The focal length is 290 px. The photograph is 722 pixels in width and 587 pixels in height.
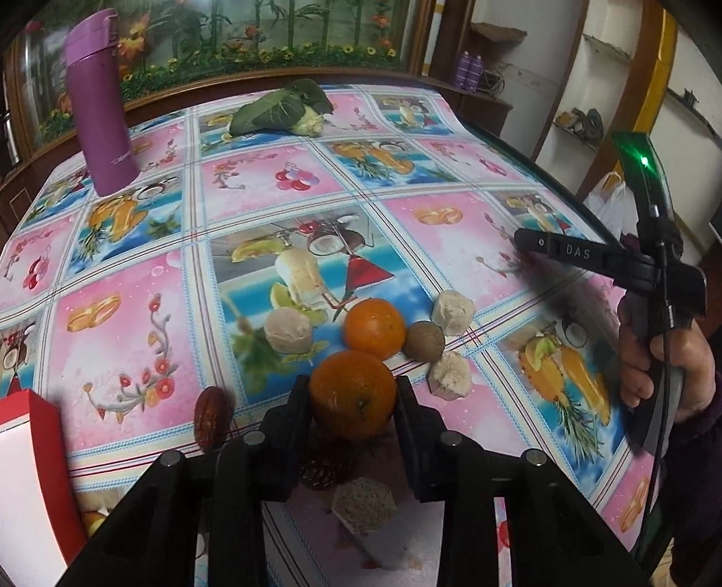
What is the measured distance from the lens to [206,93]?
0.78 meters

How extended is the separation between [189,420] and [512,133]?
182.6 centimetres

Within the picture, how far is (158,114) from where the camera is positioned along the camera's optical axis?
2.392 ft

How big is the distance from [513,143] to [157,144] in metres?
1.70

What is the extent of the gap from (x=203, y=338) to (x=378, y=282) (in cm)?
11.2

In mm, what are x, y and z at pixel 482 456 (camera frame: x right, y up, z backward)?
(33, -43, -63)

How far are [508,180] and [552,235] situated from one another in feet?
0.76

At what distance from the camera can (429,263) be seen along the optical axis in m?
0.20

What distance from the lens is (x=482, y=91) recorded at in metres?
1.18

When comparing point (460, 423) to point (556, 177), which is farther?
point (556, 177)

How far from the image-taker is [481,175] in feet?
1.09

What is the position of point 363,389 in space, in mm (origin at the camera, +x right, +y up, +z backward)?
(1, -32, -95)

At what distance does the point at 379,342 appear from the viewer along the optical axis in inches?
5.27

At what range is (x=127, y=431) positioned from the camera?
0.10m

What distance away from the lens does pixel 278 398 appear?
0.13m

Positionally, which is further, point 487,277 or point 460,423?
point 487,277

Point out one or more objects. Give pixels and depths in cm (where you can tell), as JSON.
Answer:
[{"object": "orange", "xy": [351, 405], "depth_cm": 9.2}, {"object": "brown round fruit", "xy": [424, 340], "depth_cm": 14.0}, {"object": "red-rimmed white box", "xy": [18, 451]}, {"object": "leafy cauliflower", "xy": [280, 110], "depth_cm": 30.4}, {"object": "purple flask", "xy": [102, 103]}]

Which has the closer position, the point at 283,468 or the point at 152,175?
the point at 283,468
